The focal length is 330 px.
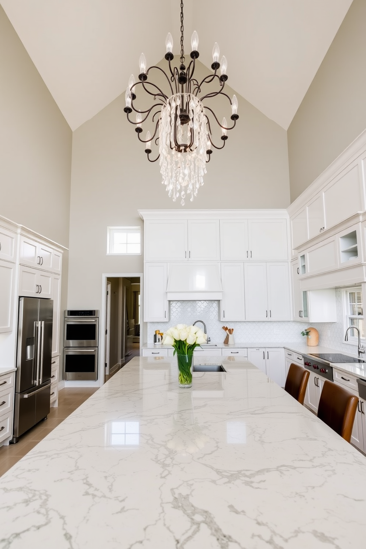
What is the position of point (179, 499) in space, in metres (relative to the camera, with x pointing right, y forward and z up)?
(-0.01, 0.91, -0.62)

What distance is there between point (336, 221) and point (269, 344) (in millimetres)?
2272

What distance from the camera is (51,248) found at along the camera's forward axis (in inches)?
186

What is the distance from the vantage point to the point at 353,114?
12.4 feet

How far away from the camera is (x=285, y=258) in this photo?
558cm

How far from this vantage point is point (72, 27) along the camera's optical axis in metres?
4.79

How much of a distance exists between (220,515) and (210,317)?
4942 mm

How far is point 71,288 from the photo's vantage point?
6.30 metres

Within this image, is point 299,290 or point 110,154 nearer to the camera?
point 299,290

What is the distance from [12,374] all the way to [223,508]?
340 centimetres

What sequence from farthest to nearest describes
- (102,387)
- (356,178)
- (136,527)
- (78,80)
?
(78,80), (356,178), (102,387), (136,527)

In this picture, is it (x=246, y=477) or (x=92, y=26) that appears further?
(x=92, y=26)

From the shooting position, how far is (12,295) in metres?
3.69

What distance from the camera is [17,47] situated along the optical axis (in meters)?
4.54

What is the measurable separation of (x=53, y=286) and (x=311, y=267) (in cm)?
371

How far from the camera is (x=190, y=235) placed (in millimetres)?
5566

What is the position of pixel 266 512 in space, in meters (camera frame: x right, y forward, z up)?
(0.21, 0.84, -0.61)

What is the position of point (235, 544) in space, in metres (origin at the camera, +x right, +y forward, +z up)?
(0.12, 0.73, -0.60)

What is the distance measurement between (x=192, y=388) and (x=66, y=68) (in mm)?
5592

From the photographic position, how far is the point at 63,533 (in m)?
0.77

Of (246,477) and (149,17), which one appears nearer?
(246,477)

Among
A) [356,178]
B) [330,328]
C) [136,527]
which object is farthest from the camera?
[330,328]

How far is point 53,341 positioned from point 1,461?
6.19ft
